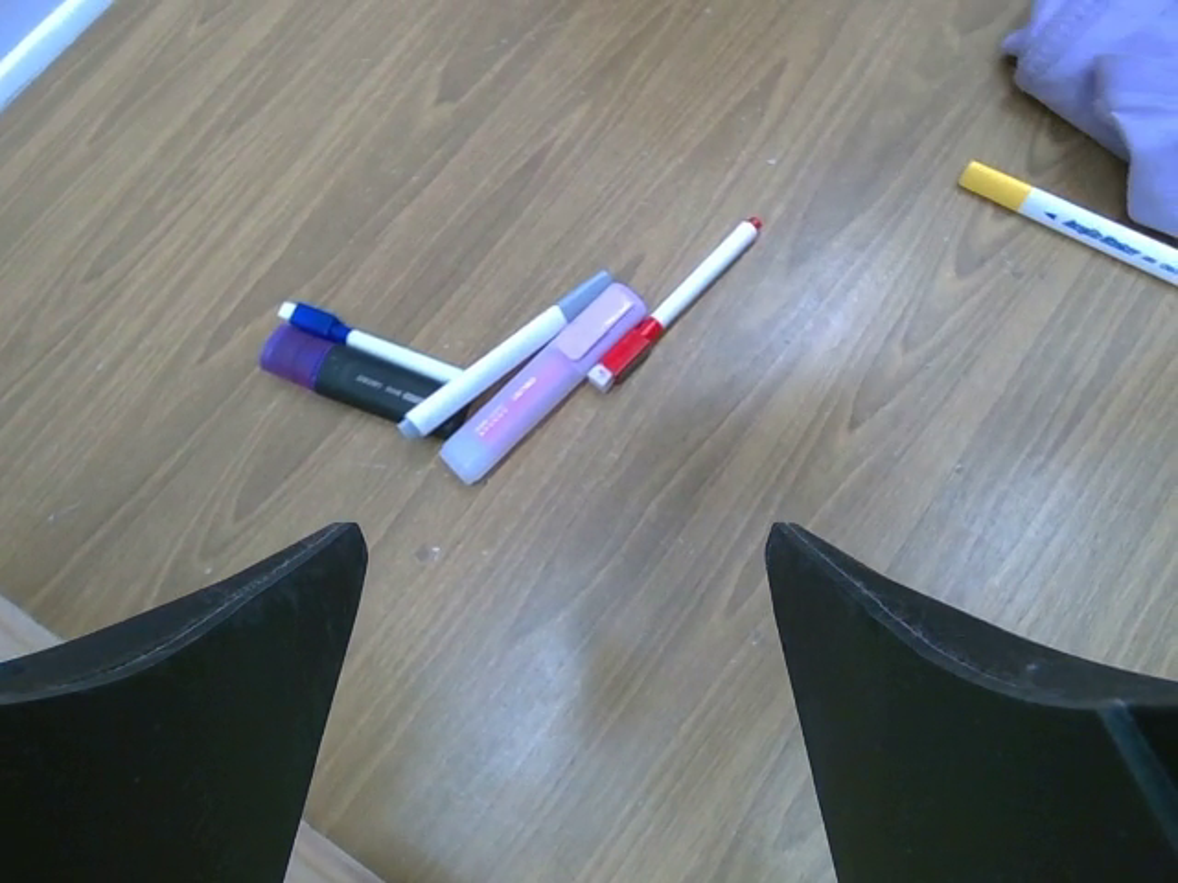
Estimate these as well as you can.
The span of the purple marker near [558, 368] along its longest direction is 11.6 cm.
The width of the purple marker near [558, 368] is 2.3 cm.
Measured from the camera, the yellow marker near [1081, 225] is 32.4 cm away.
